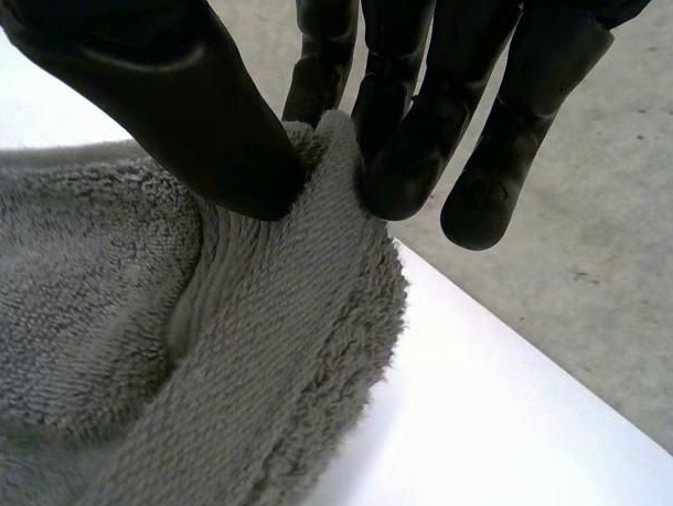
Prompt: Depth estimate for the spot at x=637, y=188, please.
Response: Approximately 47.3 cm.

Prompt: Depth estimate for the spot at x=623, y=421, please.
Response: Approximately 51.5 cm.

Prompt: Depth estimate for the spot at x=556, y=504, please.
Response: Approximately 37.4 cm.

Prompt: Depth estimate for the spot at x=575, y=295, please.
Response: Approximately 52.2 cm.

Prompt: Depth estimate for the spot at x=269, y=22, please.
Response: Approximately 63.6 cm.

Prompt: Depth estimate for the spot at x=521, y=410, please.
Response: Approximately 44.6 cm.

